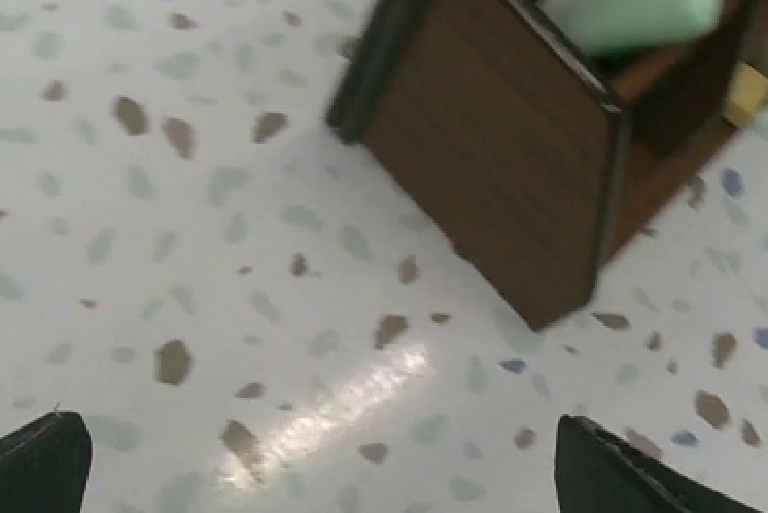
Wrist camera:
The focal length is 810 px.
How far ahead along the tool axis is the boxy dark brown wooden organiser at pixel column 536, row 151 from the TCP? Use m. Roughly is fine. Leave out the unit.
0.14

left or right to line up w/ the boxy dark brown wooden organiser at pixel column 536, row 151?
right

